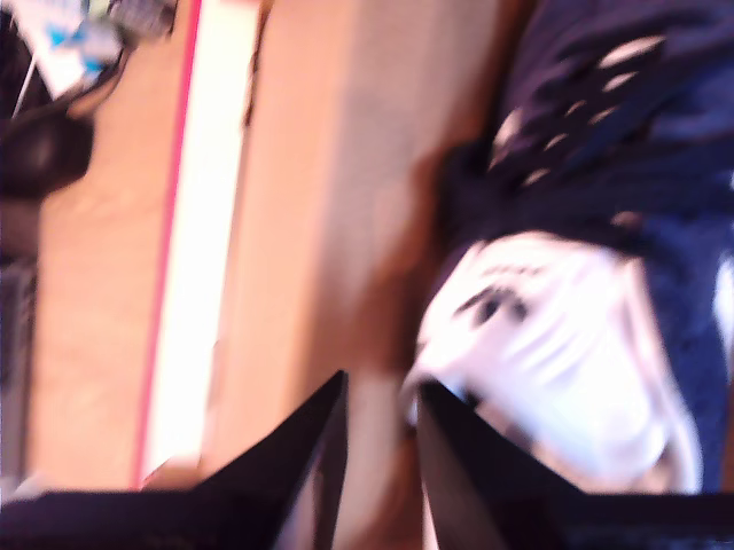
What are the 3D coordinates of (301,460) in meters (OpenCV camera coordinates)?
(-0.012, 0.031, 0.087)

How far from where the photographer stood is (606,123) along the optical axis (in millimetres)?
137

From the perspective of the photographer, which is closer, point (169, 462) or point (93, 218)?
point (169, 462)

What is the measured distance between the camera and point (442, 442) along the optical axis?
99 millimetres

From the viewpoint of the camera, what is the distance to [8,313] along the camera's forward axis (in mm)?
516

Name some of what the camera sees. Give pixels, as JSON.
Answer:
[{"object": "shoebox", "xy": [311, 229]}]

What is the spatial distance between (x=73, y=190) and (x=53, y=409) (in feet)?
0.682

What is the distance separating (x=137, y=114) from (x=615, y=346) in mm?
448

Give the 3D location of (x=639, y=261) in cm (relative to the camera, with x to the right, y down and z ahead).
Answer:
(5.9, -0.3, 11.6)

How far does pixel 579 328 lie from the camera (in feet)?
0.390

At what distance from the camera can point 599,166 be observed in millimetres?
135

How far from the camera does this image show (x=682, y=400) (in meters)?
0.114

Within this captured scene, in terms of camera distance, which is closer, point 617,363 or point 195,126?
point 617,363

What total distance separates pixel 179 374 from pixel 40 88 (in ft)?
1.163

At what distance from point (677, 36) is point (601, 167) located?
0.129 feet

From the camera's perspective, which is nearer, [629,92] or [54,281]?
[629,92]

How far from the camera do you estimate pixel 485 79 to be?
0.171 metres

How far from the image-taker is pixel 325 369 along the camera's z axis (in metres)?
0.158
